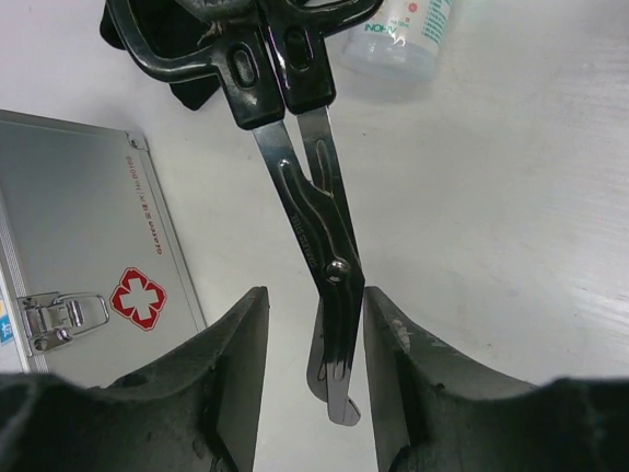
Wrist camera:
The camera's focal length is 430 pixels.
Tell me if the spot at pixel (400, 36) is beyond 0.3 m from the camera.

no

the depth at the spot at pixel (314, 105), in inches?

3.9 in

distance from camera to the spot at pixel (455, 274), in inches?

8.6 in

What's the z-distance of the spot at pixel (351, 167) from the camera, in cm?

24.4 cm

